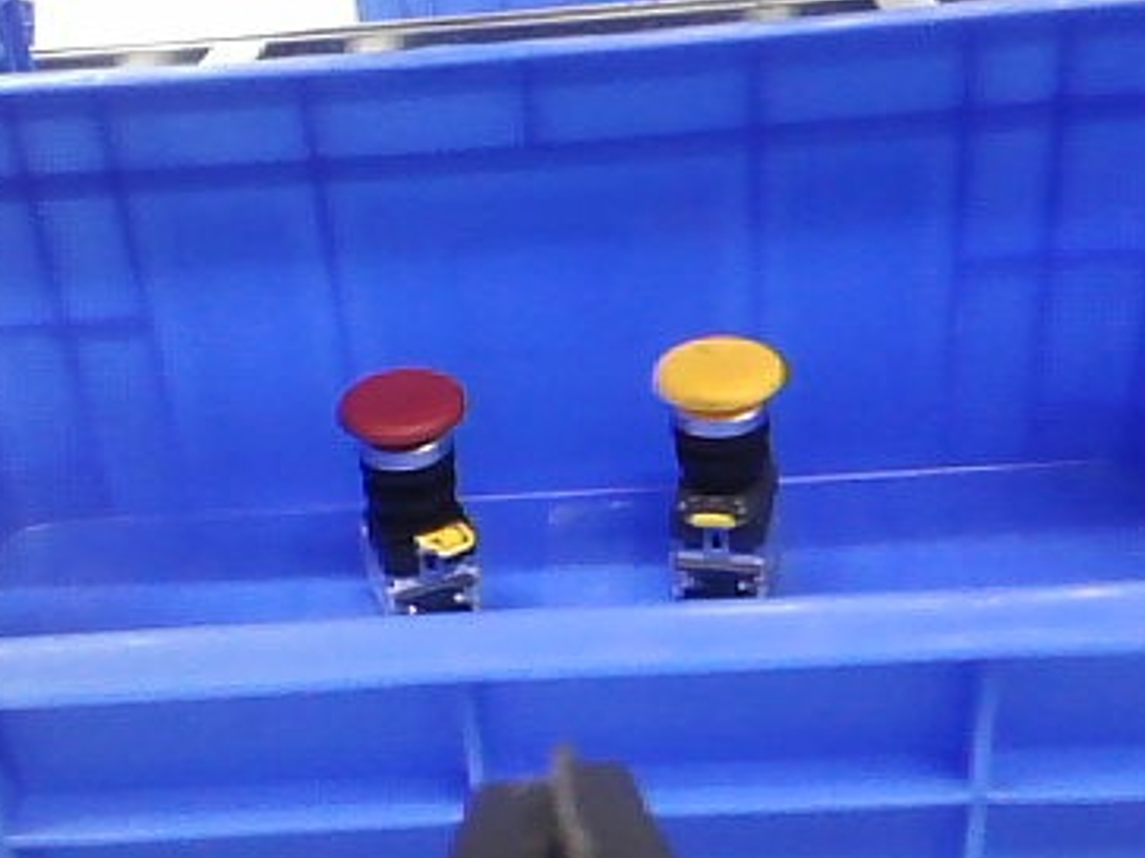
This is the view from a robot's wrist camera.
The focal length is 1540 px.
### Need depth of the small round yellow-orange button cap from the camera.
44.8 cm

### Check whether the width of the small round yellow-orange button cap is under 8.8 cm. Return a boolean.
true

